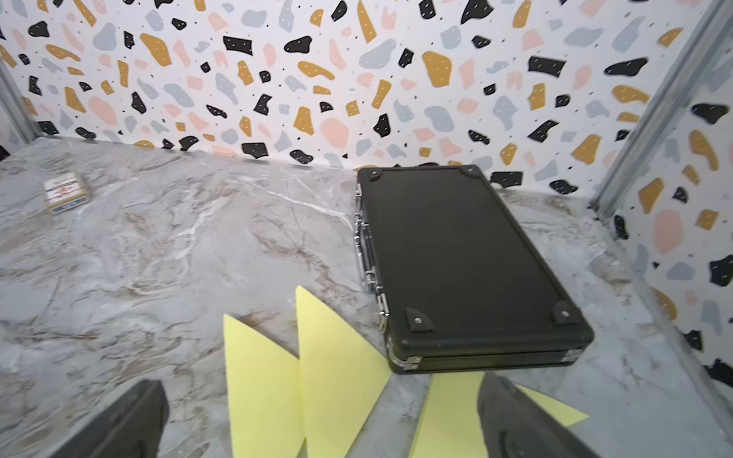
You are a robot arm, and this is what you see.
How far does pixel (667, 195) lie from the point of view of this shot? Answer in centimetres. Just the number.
56.8

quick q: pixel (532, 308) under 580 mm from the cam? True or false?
true

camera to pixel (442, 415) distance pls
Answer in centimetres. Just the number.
36.0

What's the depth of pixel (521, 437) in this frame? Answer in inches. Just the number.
3.5

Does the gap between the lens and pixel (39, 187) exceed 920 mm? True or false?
false

